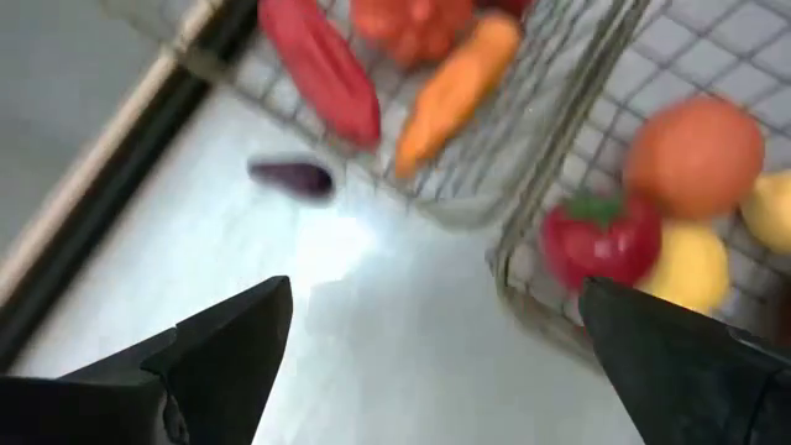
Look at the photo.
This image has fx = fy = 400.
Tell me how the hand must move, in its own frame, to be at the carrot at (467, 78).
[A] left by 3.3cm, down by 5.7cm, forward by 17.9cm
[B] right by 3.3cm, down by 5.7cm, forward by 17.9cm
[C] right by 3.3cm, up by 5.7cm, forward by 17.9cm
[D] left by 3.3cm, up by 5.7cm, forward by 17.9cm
C
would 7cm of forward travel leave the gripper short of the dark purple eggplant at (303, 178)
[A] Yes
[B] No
A
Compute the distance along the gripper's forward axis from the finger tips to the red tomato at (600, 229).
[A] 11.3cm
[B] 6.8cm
A
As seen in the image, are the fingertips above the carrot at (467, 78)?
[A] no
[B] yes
A
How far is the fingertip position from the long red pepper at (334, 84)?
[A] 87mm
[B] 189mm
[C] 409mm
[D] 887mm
B
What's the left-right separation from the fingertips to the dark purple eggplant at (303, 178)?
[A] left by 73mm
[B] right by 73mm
A
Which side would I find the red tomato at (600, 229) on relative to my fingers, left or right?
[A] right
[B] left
A
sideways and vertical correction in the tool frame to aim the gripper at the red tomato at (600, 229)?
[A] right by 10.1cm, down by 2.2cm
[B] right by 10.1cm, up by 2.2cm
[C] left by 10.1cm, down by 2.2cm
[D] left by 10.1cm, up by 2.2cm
A
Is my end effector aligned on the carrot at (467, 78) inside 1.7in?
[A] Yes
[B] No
B
